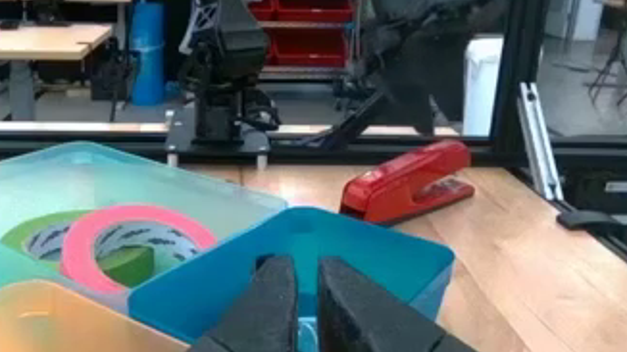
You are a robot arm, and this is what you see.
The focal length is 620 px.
From the surface at (331,49) to the surface at (447,252) it is 3715 millimeters.
The surface at (137,329) lies at roughly 284 millimeters from the camera.
The depth at the surface at (451,322) is 456 millimeters.
The camera sees the surface at (141,316) at a depth of 328 millimeters.
Behind the surface at (447,252), at a greater camera distance, sits the surface at (335,47), by 3614 millimeters.
Looking at the surface at (218,79) and the surface at (331,49), what sits nearer the lens is the surface at (218,79).
